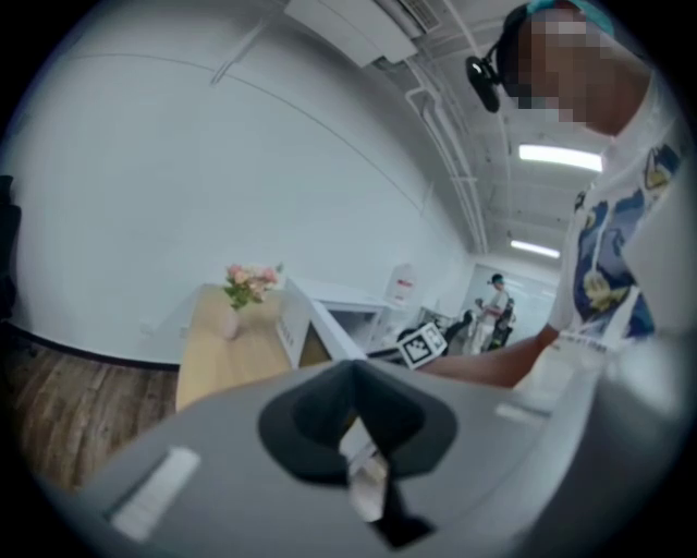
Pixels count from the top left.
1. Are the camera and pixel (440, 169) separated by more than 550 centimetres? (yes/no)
No.
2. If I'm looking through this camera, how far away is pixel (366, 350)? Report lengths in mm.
687
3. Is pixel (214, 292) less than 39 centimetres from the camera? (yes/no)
No.
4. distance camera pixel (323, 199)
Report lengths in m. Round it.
1.28
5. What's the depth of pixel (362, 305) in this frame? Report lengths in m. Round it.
0.58
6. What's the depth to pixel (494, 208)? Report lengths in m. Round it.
3.40
